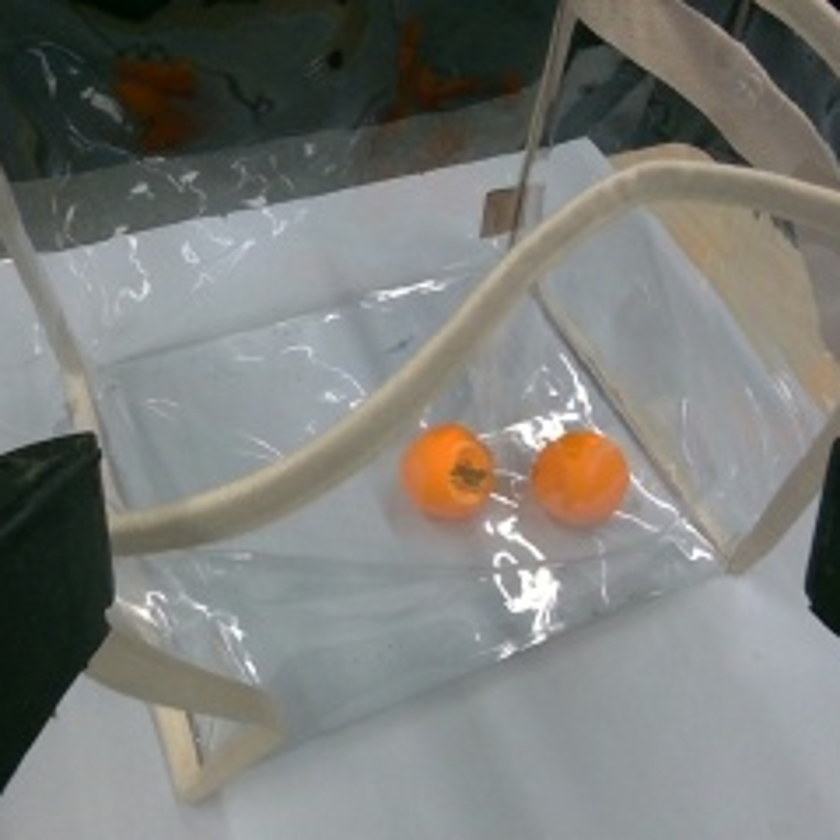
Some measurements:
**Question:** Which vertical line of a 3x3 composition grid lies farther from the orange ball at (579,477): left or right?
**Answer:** left

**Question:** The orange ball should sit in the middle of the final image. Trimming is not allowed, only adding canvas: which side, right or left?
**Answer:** right

